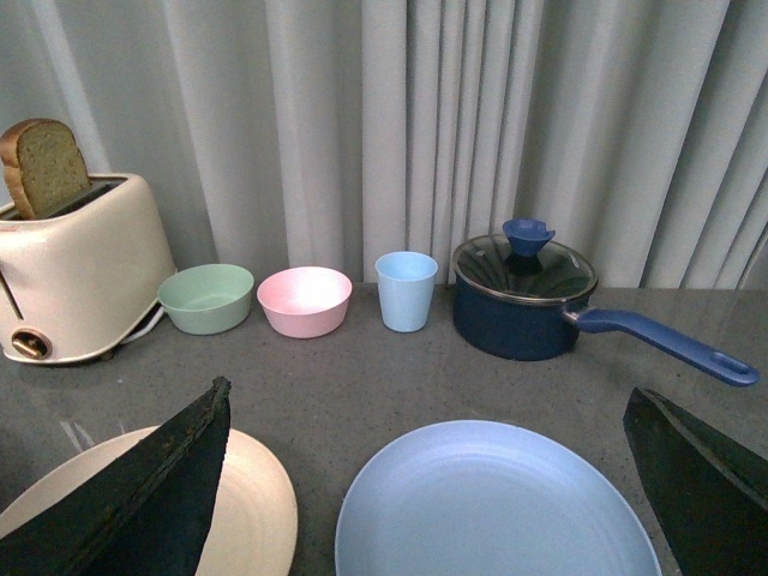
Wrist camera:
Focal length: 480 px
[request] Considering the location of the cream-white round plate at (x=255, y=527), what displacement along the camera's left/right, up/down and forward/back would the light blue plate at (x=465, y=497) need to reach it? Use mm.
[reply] left 165, down 9, back 33
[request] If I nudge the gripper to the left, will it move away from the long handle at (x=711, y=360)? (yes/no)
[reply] Yes.
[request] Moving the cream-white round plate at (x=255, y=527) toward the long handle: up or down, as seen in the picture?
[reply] up
